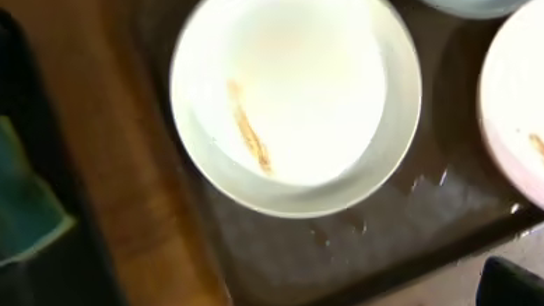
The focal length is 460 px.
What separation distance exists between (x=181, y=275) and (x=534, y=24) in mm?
366

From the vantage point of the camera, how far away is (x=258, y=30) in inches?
14.44

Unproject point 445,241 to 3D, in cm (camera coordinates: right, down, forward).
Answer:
(14.3, 7.2, 38.3)

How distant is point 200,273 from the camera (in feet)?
1.184

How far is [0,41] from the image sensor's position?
1.126 ft

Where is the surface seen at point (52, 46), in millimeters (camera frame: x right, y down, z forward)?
(-176, -85, 353)

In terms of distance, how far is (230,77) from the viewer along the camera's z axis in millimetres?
365

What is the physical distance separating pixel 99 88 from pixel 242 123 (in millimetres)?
117

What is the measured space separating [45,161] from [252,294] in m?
0.192

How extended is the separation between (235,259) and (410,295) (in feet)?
0.477

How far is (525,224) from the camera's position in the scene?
39.0 cm

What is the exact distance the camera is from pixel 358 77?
0.378m

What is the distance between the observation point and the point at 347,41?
0.376 meters

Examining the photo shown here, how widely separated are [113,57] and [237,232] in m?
0.171

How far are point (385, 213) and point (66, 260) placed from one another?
255 millimetres

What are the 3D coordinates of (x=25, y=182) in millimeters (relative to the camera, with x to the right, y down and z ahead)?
(-191, 23, 347)

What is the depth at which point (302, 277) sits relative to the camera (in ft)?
1.211

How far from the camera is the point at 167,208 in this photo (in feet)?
1.180
